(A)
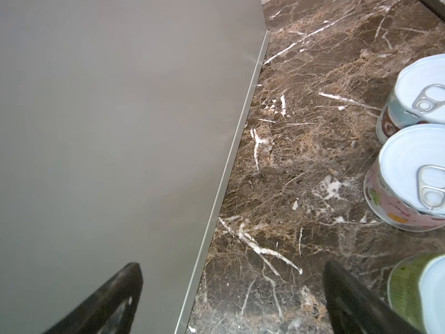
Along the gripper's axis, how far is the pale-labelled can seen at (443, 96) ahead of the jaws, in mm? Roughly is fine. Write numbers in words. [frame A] one hundred twelve millimetres
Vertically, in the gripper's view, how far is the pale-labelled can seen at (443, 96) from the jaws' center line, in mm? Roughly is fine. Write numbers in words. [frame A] sixty-two millimetres up
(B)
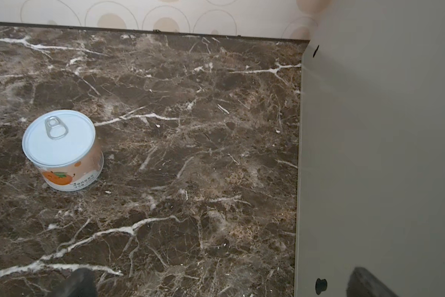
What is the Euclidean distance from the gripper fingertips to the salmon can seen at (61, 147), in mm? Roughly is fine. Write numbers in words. two hundred seventy-two millimetres
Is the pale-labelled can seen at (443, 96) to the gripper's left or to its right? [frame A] right
